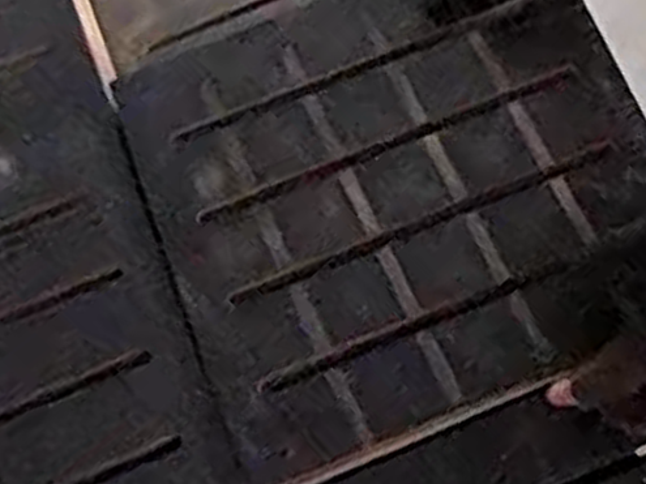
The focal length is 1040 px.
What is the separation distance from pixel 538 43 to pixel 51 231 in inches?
13.43

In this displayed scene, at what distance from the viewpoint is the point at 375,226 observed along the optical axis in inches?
25.94

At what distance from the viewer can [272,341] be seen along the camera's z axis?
0.647 meters

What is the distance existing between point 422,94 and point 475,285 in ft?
0.442

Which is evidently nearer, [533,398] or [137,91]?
[533,398]

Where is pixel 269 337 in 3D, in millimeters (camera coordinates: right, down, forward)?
(-32, 58, 648)

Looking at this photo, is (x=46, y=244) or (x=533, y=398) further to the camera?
(x=46, y=244)

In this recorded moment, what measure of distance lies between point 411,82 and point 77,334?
0.876ft

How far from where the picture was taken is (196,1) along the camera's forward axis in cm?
82.6

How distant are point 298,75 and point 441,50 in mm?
97

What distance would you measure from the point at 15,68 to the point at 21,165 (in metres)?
0.074

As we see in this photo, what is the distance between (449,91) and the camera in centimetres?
67.9

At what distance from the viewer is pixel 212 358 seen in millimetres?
649

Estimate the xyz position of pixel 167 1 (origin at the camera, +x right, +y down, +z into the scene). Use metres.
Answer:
(-0.120, -0.187, 0.826)

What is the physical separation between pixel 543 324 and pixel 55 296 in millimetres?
309

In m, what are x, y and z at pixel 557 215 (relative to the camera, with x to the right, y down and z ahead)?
(0.146, -0.016, 0.638)

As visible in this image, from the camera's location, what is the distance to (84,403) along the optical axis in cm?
65.8

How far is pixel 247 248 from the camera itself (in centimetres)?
66.6

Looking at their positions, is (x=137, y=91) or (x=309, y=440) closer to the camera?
(x=309, y=440)

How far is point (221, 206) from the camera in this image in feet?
2.223

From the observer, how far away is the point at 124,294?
67.2 cm
